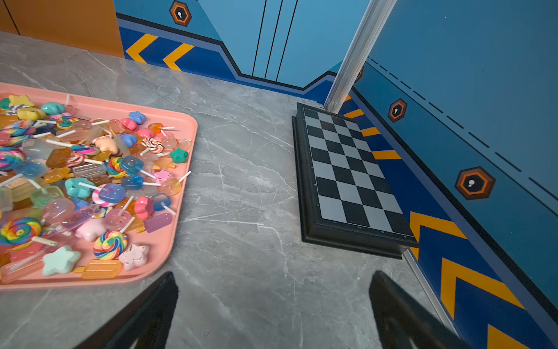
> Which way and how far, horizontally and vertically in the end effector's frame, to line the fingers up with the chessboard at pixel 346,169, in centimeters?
12.6 centimeters right, then 6.2 centimeters down
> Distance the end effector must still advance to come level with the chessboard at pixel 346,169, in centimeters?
approx. 24.4 centimeters
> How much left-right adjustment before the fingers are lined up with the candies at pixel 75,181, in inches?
8.2 inches left
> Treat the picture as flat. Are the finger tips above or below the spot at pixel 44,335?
above
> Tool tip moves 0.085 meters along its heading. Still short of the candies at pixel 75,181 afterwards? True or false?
true
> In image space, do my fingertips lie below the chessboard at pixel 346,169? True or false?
true
